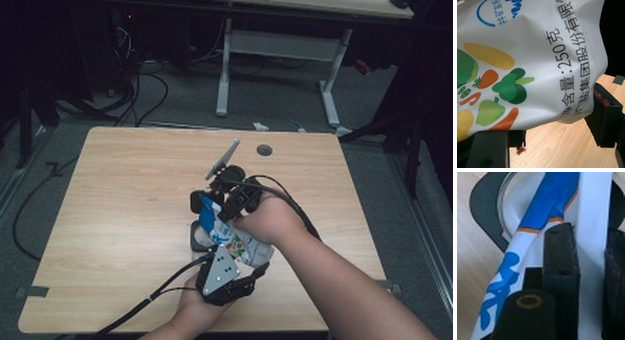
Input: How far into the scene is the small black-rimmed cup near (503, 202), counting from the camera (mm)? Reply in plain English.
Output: Around 185 millimetres.
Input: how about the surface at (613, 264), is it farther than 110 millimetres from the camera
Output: No.
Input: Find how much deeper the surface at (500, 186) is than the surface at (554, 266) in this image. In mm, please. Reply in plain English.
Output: 104 millimetres, approximately.
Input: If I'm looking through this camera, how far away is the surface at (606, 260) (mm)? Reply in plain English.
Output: Depth: 89 millimetres.
